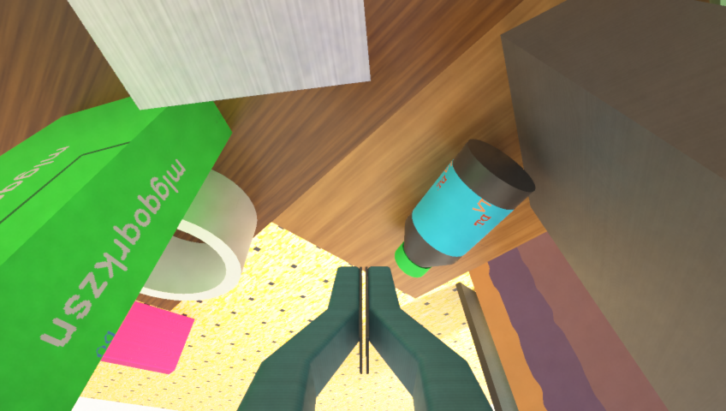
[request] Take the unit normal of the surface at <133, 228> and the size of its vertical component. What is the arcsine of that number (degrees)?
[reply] 0 deg
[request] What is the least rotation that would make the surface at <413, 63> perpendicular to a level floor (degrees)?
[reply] 90 deg
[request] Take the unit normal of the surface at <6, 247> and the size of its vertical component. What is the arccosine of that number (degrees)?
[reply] 90 deg
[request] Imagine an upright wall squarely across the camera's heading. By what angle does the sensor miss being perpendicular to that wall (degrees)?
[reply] 43 deg
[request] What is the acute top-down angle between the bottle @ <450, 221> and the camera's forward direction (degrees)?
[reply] 28 deg
